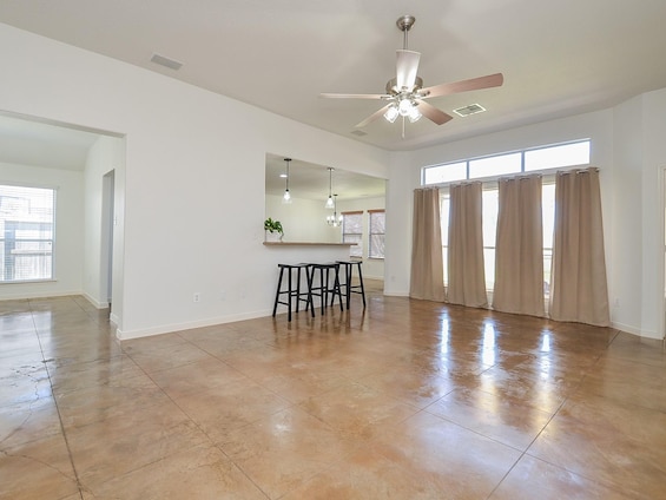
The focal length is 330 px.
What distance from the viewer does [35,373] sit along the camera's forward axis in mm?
2636

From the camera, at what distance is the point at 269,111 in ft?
15.5

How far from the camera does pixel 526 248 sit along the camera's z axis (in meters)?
5.34

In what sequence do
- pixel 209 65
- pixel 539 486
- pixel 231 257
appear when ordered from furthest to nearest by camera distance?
1. pixel 231 257
2. pixel 209 65
3. pixel 539 486

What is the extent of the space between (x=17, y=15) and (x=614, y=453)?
533cm

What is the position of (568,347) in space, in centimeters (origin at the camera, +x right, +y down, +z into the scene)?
(259, 107, 370)

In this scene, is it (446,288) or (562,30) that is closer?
(562,30)

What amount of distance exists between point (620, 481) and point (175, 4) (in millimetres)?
4228

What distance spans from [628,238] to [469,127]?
272cm

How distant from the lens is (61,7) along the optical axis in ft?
8.60

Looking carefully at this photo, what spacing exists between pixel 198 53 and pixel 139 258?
90.4 inches

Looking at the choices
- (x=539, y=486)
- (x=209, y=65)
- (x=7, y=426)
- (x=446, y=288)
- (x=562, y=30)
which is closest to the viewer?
(x=539, y=486)

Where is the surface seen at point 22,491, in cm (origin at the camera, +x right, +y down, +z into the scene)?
(-137, 106, 138)

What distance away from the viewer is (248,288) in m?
4.60

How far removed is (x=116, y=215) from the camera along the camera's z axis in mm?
3896

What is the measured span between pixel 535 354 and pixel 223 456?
3183 mm

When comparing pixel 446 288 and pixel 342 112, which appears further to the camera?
pixel 446 288

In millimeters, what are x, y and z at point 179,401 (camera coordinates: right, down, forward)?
(-1074, 1057, 2230)

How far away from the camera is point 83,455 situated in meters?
1.63

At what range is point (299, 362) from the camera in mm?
3017

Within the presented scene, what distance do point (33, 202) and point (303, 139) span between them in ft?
17.7

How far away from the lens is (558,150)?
5.23m

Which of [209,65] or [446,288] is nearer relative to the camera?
[209,65]
